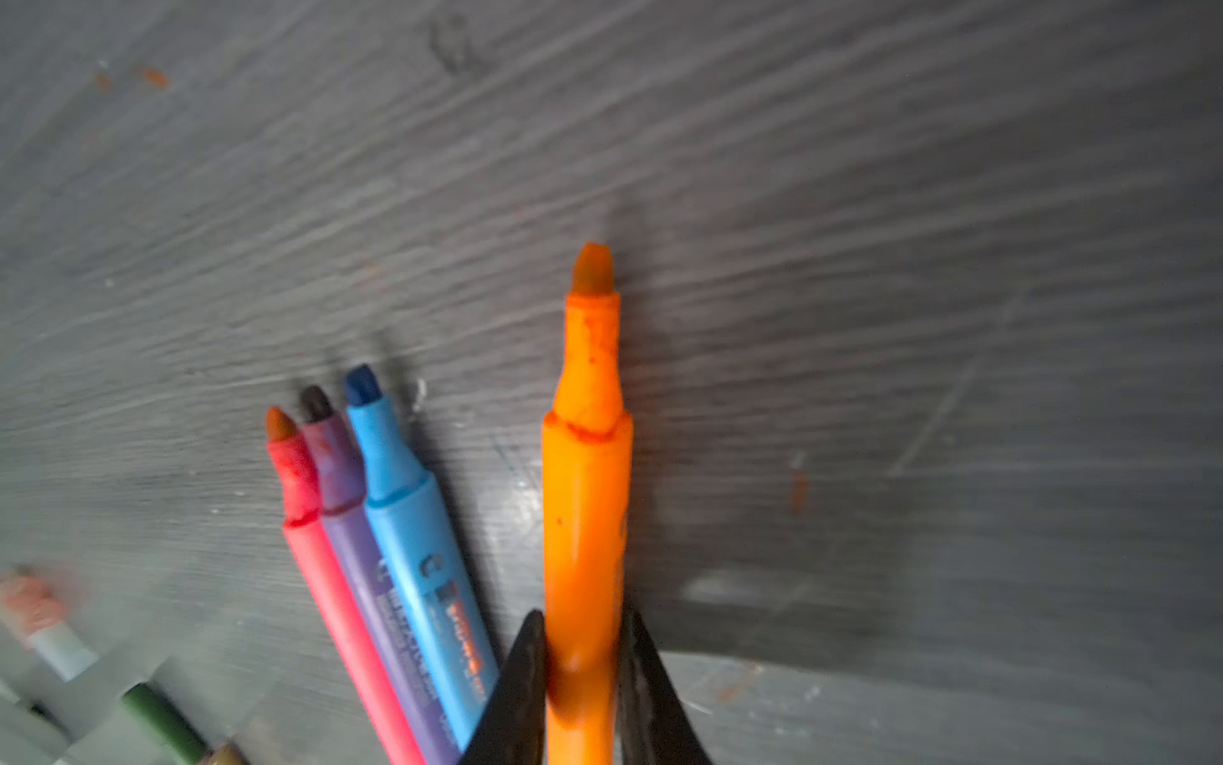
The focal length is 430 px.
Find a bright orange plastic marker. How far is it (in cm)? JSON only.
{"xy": [588, 423], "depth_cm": 6.6}
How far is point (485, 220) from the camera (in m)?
0.072
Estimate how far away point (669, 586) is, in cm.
8.8
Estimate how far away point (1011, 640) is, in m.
0.067
